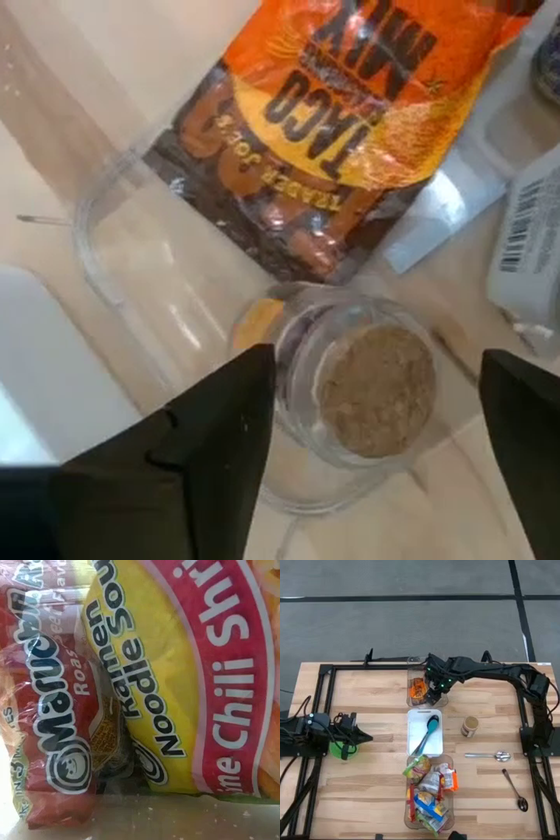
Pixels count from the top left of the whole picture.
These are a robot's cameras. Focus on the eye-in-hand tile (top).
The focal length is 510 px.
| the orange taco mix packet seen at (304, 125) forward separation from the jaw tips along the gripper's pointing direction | 3 inches |
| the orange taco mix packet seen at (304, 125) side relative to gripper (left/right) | left |
